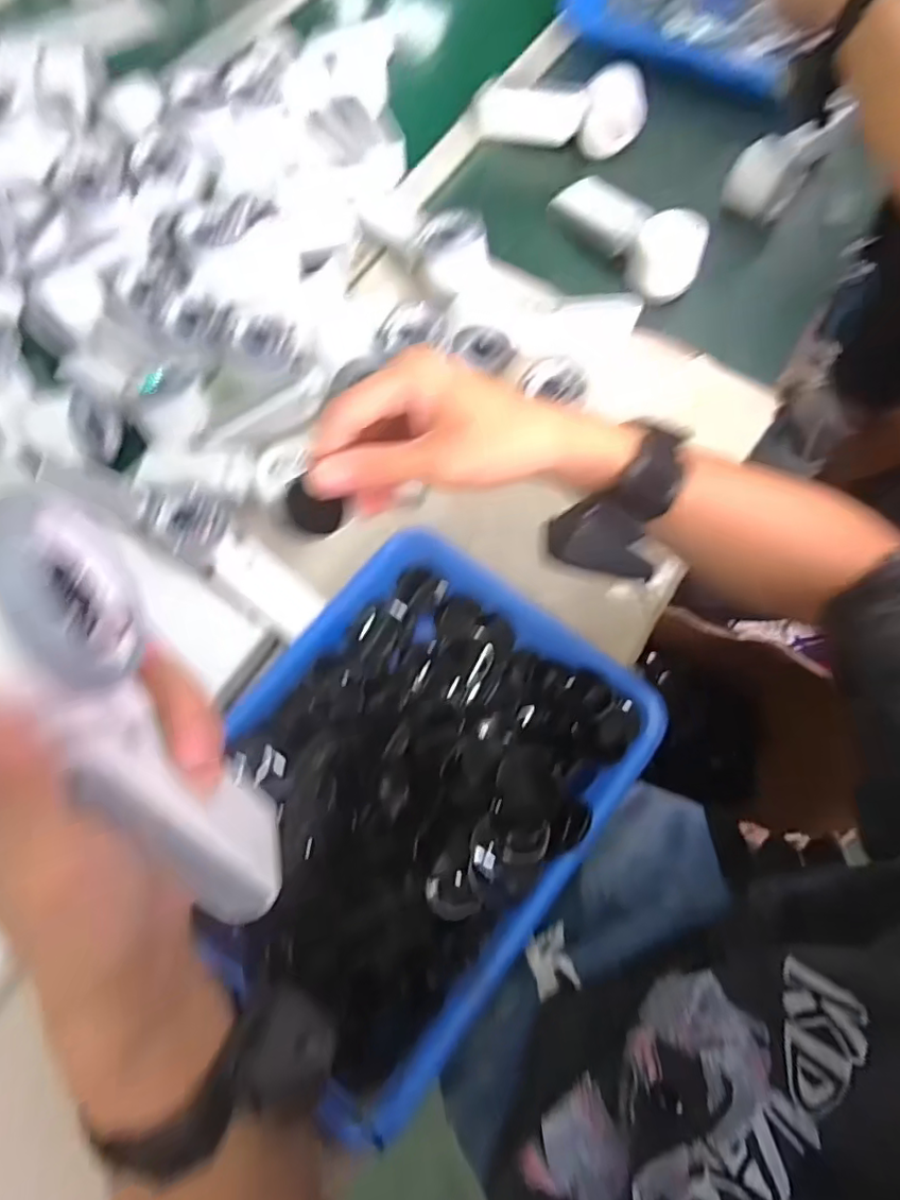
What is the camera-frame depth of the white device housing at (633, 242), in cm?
59.7
